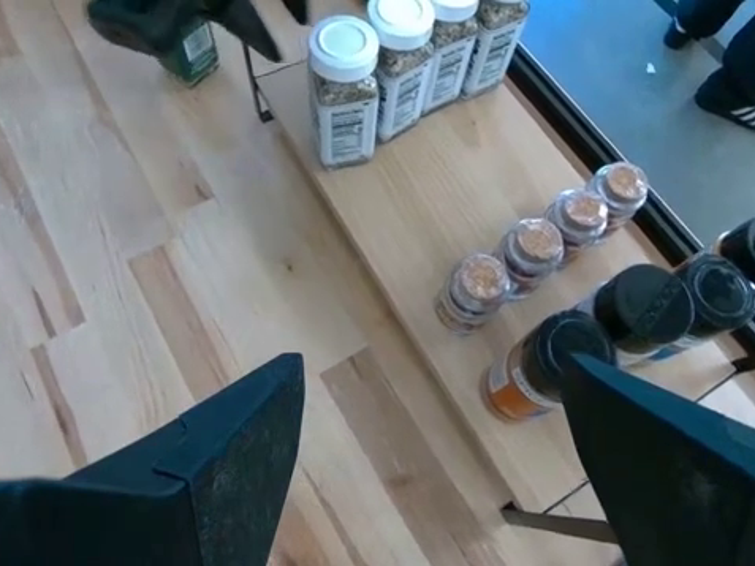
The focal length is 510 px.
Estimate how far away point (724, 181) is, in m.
1.51
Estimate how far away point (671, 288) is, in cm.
26.9
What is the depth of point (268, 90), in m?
0.43
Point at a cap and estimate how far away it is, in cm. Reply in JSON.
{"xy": [344, 38], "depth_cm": 32.6}
